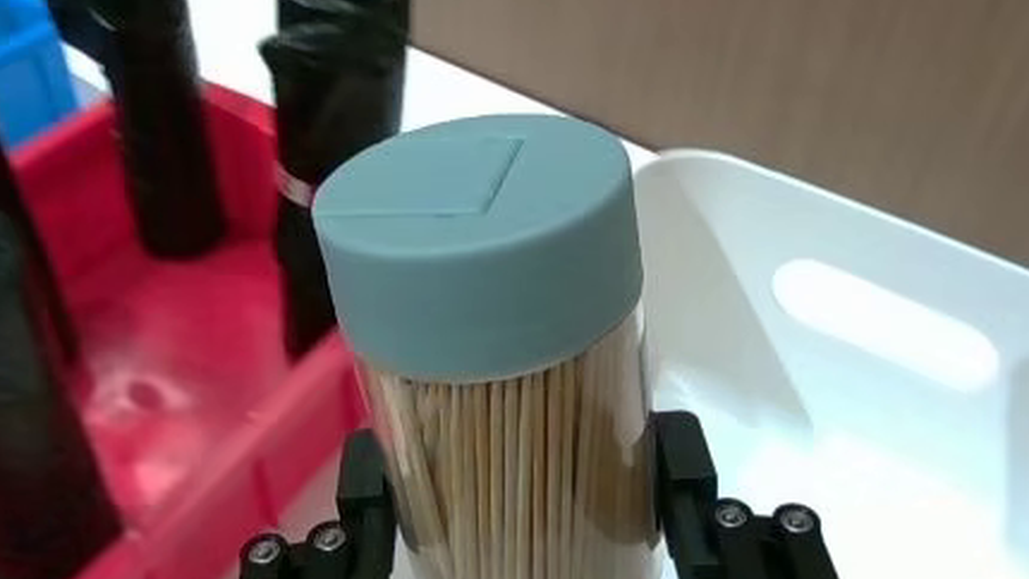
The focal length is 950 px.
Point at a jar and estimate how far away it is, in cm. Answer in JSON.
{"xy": [477, 238], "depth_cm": 11.8}
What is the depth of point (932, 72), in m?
0.411
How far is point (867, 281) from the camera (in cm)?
32.9
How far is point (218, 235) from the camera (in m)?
0.442
